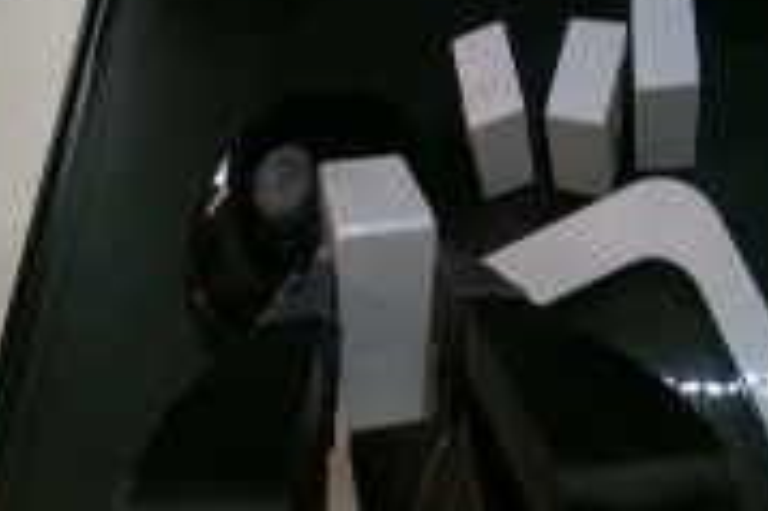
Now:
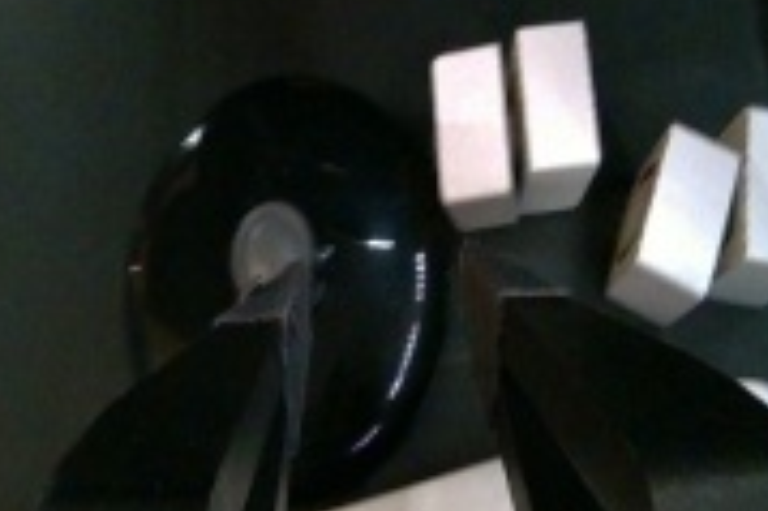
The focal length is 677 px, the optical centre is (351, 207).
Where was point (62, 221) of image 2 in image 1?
[139, 231]
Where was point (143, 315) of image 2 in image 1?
[190, 268]
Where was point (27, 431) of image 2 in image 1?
[107, 372]
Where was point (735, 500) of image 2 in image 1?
on the gripper
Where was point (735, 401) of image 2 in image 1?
on the gripper
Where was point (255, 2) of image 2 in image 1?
[279, 62]
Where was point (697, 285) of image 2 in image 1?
[596, 118]
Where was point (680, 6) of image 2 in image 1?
out of view
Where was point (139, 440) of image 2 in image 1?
on the gripper
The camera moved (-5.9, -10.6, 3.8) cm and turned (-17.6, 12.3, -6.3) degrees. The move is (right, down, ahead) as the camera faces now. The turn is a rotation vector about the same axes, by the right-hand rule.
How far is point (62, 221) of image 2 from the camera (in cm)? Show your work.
Match in image 1: (139, 231)
Lens distortion: small
With the camera's turn undone = (139, 231) rotated by (17.6, -12.3, 6.3) degrees = (-39, -27)
Disparity in y = -27 - 221 = -248 px
Pixels from centre = -27 - 207 = -234 px
Depth = (focal length · move down - pixels from centre · move ahead) / disparity = (677 · (-10.6) - (-234) · 3.8) / (-248) = (-7176.2 - (-889.2)) / (-248) = -6287 / (-248) = 25.4 cm
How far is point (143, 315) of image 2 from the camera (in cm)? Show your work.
Match in image 1: (190, 268)
Lens distortion: small, but non-square pixels can throw off triangulation
Estimated depth ≈ 22.8 cm
